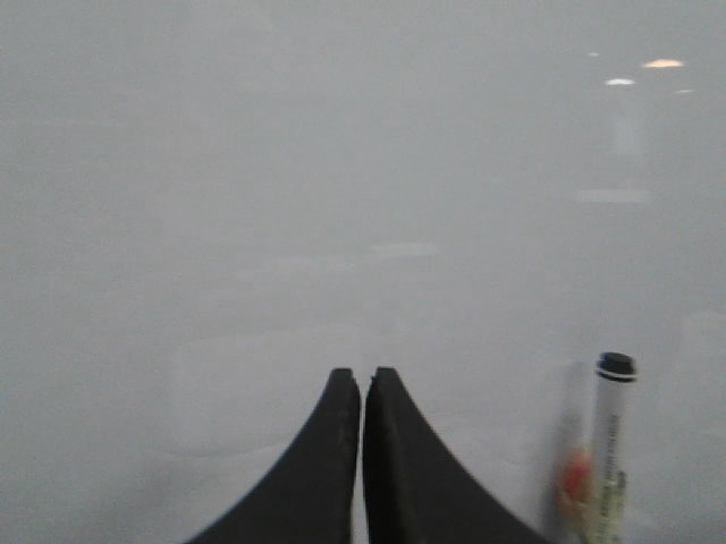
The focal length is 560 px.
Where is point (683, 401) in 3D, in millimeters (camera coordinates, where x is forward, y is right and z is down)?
(306, 173, 83)

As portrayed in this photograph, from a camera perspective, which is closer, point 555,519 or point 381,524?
point 381,524

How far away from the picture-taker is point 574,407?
0.909 feet

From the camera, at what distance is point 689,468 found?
1.030 ft

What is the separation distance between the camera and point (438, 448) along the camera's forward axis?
0.275ft

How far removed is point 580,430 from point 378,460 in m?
0.221

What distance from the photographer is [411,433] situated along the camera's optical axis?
0.087m

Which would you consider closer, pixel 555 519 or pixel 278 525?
pixel 278 525

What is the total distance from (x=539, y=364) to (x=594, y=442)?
45 mm

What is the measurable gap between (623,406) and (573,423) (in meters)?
0.037

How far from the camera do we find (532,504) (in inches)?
10.40

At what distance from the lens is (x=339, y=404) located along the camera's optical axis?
9.5cm

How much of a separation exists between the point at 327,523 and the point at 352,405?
3.1cm

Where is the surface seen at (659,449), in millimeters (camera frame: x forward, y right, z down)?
(302, 158, 107)

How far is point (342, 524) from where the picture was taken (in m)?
0.064

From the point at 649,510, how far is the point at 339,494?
305 millimetres

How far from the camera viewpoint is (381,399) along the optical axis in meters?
0.098

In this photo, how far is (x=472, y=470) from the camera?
0.270m

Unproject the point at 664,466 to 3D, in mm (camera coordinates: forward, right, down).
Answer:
(305, 162, 117)

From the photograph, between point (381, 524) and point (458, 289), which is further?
point (458, 289)

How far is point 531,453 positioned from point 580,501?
0.030 meters
